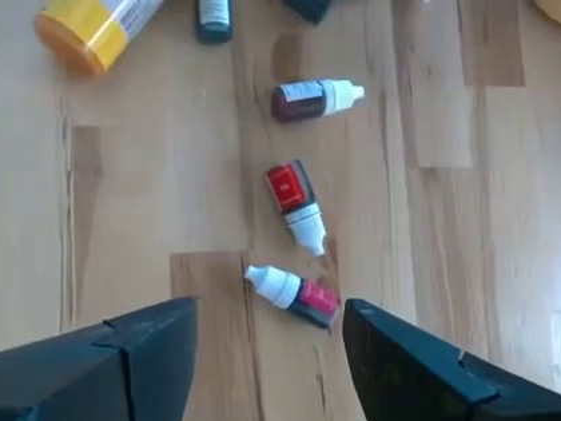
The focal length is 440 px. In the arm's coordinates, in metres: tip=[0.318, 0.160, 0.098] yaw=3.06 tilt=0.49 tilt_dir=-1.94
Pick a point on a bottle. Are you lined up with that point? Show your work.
Bottle: pixel (309, 99)
Spot straight below the gripper: (222, 303)
Error right in the image ≈ 0.040 m
Error up in the image ≈ 0.101 m
Image right, in the arm's axes = (cos(yaw), sin(yaw)) = (cos(3.06), sin(3.06)) = (-0.997, 0.082)
Image up, in the arm's axes = (-sin(yaw), cos(yaw)) = (-0.082, -0.997)
Move = error right × image right + error up × image up = 0.040 × (-0.997, 0.082) + 0.101 × (-0.082, -0.997) = (-0.048, -0.097) m
Goal = tip + move = (0.318, 0.160) + (-0.048, -0.097) = (0.270, 0.063) m
Length of the move = √((-0.048)² + (-0.097)²) = 0.108 m
Lined up (within 0.02 m)? 0.108 ≥ 0.02, so no
